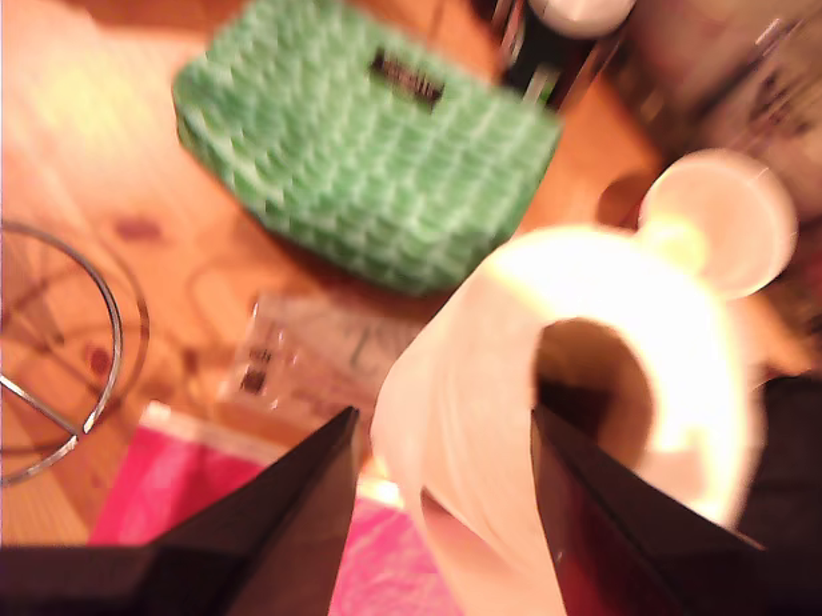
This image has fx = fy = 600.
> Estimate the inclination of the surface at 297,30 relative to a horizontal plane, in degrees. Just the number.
15
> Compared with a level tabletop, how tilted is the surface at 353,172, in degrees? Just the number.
24
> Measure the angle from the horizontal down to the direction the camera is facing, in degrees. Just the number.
78
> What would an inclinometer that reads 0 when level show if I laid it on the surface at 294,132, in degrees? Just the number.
30
